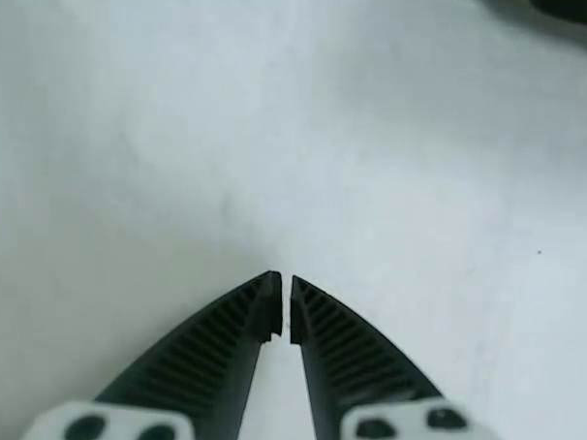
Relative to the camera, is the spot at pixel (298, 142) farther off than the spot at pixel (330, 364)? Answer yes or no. yes
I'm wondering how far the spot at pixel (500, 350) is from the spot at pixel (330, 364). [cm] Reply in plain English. The distance from the spot at pixel (330, 364) to the spot at pixel (500, 350) is 7.5 cm.
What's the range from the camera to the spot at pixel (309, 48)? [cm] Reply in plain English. The spot at pixel (309, 48) sits 13.9 cm from the camera.
